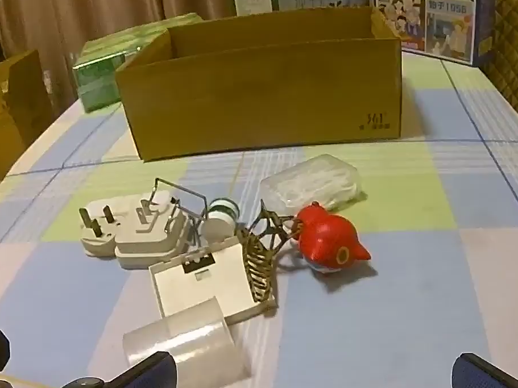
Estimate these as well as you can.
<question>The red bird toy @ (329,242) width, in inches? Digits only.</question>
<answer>1.7</answer>
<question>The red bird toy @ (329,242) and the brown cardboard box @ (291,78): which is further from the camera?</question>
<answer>brown cardboard box</answer>
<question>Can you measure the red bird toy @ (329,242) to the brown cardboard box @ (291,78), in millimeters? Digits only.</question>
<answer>233</answer>
